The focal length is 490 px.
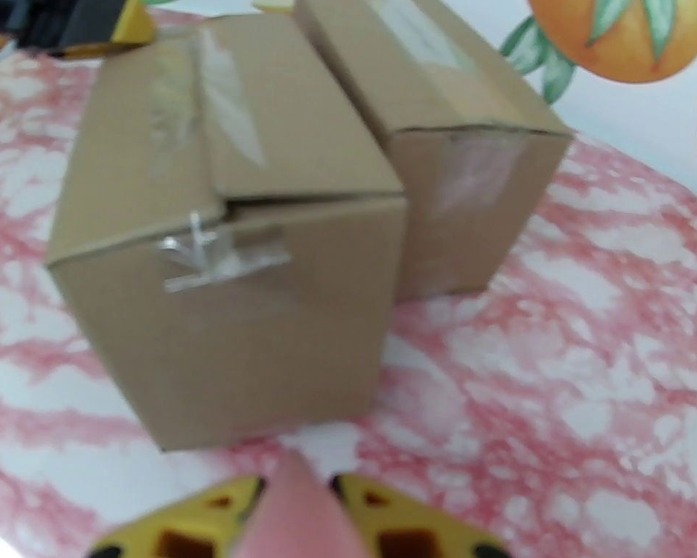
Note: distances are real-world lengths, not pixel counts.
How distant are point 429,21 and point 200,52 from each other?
0.176 m

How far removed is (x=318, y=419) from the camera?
298 millimetres

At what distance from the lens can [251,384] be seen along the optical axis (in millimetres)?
239

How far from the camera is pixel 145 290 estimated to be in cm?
17.0

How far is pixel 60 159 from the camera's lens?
430 mm

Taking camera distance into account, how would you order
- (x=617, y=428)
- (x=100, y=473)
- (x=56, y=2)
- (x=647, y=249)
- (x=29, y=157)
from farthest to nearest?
(x=647, y=249) > (x=29, y=157) > (x=617, y=428) > (x=100, y=473) > (x=56, y=2)

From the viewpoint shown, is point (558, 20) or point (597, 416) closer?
point (597, 416)

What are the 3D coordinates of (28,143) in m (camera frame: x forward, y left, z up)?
(0.443, 0.358, 0.152)

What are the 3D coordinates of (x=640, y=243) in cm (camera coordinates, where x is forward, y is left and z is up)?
(46.3, -32.8, 3.6)

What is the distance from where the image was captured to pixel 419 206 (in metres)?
0.279

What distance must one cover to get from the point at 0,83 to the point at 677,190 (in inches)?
38.42

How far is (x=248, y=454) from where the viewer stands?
294 millimetres

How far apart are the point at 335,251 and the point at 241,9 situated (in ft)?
2.141

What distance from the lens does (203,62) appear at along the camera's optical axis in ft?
0.795

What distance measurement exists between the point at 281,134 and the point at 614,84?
21.39 inches

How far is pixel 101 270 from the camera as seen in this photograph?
157mm

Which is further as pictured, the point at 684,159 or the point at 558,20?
the point at 684,159

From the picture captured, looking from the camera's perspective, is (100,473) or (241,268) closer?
(241,268)

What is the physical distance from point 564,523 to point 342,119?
30.3 cm

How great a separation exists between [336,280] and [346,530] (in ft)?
0.444

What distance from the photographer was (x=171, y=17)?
0.655 metres

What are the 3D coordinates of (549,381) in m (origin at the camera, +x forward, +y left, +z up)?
(0.352, -0.160, -0.081)

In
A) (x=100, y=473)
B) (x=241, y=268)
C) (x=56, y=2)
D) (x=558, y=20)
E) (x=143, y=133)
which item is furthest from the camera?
(x=558, y=20)
